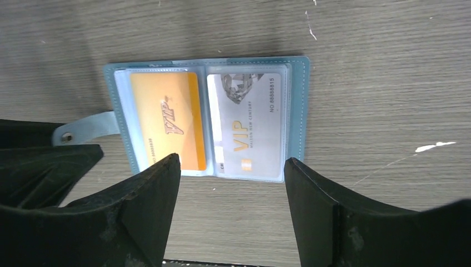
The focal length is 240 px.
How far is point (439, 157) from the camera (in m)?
0.189
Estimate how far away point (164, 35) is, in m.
0.179
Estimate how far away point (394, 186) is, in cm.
20.6
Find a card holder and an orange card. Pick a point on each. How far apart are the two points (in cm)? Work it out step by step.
Card holder: at (215, 110), depth ≈ 18.6 cm
Orange card: at (165, 92), depth ≈ 18.6 cm
Difference across the image ≈ 4.1 cm
Depth difference = 18.6 - 18.6 = 0.0 cm
Distance = sqrt(difference across the image^2 + depth difference^2) = sqrt(4.1^2 + 0.0^2) = 4.1 cm
